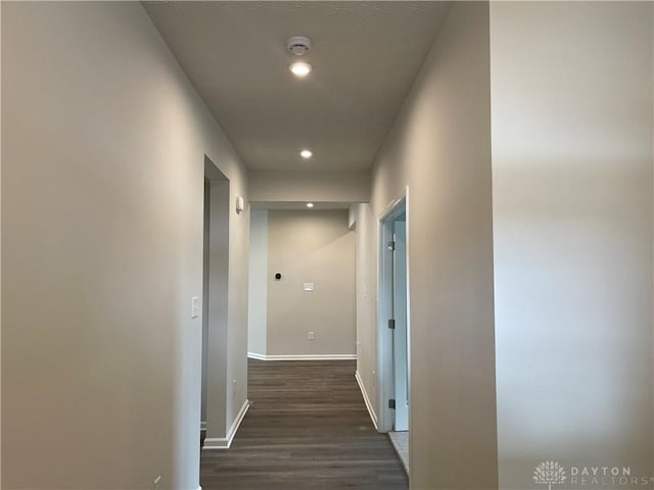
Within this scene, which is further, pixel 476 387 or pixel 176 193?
pixel 176 193

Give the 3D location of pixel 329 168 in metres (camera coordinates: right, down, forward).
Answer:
(0.03, -0.84, 4.44)

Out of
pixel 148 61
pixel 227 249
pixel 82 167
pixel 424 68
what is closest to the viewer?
pixel 82 167

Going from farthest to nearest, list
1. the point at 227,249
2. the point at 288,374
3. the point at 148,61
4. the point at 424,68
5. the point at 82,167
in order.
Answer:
the point at 288,374 > the point at 227,249 > the point at 424,68 > the point at 148,61 > the point at 82,167

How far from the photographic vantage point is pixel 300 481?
2846mm

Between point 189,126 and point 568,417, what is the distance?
88.8 inches

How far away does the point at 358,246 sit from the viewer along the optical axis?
613 cm

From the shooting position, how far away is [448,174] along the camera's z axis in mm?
1716

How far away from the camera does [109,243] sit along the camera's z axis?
1416 millimetres

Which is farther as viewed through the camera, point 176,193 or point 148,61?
point 176,193

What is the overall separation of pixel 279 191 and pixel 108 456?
3328 mm

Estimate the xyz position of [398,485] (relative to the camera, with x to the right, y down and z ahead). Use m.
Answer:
(0.49, 1.67, 2.80)

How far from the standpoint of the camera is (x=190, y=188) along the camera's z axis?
238cm

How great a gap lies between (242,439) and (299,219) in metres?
4.03

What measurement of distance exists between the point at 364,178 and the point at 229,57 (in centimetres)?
264

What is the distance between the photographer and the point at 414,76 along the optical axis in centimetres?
227

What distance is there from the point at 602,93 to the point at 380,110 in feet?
5.39

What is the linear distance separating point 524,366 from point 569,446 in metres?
0.28

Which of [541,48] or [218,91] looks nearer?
[541,48]

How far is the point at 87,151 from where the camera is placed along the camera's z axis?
4.13 ft

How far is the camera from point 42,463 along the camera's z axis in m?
1.06

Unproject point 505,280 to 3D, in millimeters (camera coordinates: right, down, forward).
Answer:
(551, 109, 1249)

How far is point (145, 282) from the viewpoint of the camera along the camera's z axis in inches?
68.0
